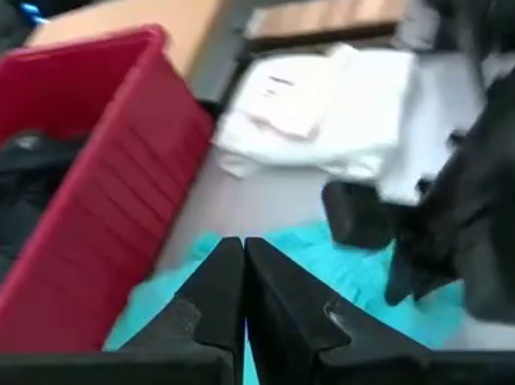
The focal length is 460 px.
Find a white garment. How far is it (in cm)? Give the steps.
Pixel: (318, 105)
Edge pixels: (230, 108), (400, 114)
Apparent span = √((400 - 230)² + (114 - 108)²) = 170 px
Actual span ≈ 25.3 cm
Distance = focal length × actual span / apparent span = 460 × 25.3 / 170 = 68.5 cm
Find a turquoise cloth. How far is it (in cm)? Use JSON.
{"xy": [350, 268], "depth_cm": 49.8}
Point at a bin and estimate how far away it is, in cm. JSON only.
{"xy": [99, 86], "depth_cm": 79.8}
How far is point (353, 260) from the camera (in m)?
0.502
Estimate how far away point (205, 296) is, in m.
0.074
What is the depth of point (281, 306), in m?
0.072
